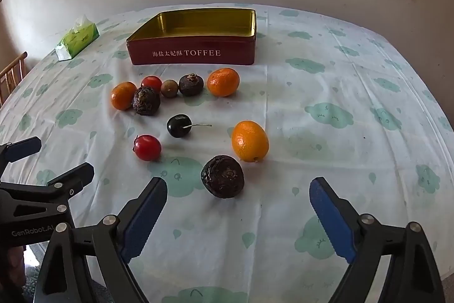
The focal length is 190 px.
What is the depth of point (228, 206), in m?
0.163
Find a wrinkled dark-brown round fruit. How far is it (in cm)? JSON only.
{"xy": [222, 178], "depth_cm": 15.8}
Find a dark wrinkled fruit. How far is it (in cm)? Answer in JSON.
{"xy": [191, 85], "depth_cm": 24.8}
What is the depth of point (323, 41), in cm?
40.1
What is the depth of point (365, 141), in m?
0.212
